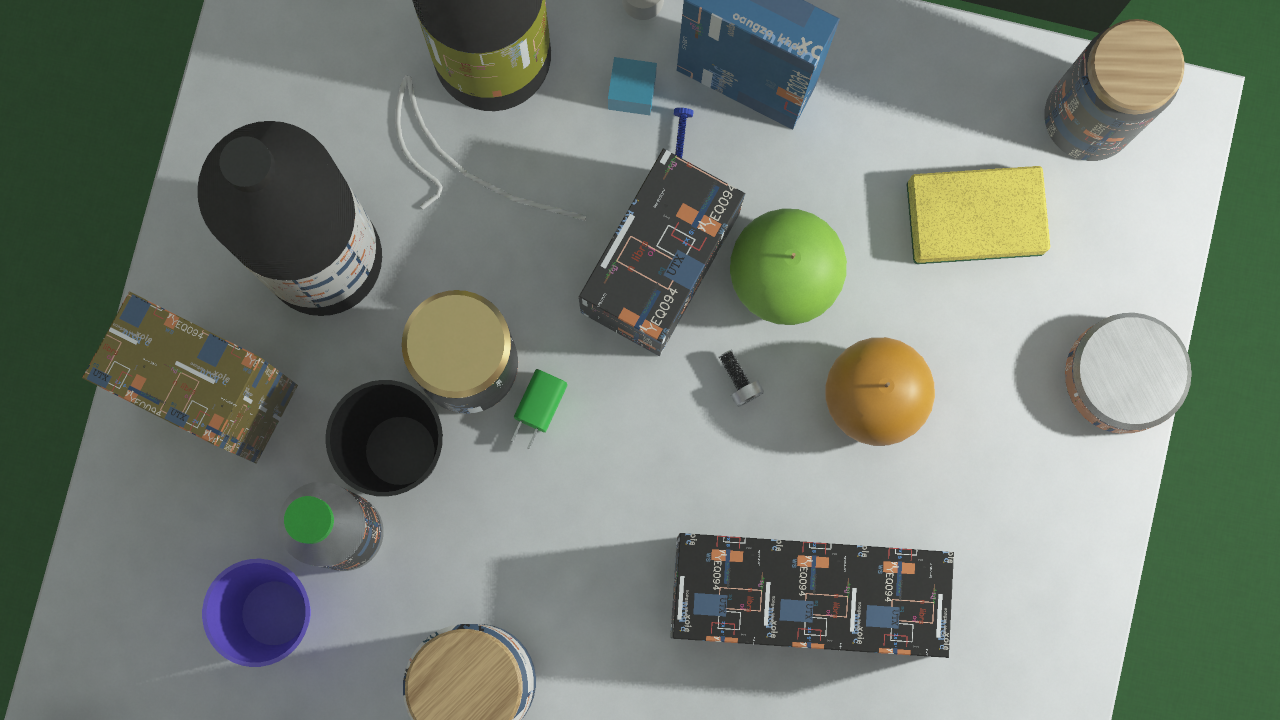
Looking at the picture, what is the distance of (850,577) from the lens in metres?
1.402

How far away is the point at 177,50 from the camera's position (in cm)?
225.9

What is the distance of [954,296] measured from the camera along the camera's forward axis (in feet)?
4.928

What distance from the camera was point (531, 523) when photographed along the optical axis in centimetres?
147.8

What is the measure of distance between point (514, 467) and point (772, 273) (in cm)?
23.6

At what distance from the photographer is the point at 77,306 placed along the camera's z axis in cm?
222.1

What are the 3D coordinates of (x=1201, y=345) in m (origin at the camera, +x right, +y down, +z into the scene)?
(0.611, -0.016, 2.227)

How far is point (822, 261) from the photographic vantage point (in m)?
1.431

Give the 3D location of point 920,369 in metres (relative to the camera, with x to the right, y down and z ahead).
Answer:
(0.197, 0.007, 1.433)

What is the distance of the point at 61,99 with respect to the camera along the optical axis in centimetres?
225.0

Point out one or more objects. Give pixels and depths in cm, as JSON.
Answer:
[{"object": "charger", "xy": [539, 402], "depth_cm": 146.5}, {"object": "cup", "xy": [384, 438], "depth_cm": 148.1}]

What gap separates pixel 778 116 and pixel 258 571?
0.497 meters

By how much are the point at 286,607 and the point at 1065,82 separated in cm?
66.8

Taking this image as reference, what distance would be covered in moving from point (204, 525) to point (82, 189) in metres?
0.873

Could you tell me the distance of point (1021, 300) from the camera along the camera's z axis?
1502 mm

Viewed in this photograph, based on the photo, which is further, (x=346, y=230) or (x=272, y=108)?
(x=272, y=108)

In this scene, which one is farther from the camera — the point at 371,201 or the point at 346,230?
the point at 371,201
